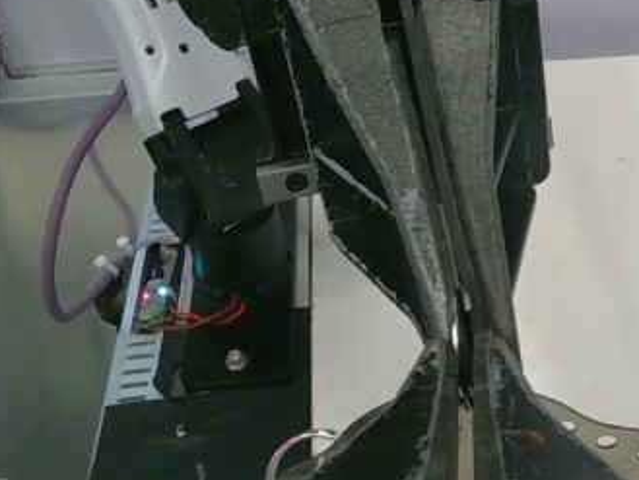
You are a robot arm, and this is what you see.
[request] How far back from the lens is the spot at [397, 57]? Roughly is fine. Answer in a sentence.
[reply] From the viewpoint of this photo, the spot at [397, 57] is 18cm away.
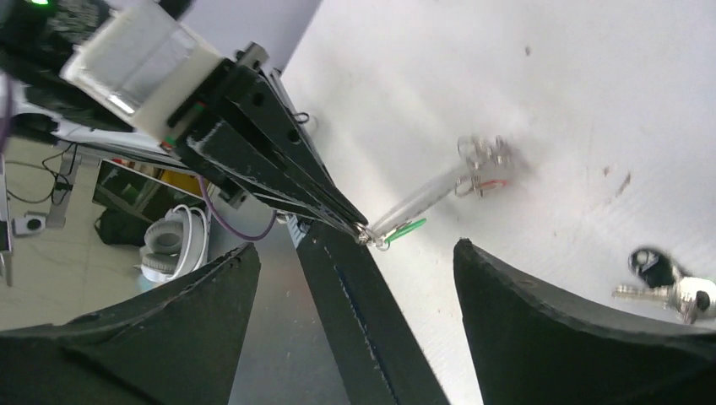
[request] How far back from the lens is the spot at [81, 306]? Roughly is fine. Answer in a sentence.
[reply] From the viewpoint of this photo, the spot at [81, 306] is 256cm away.
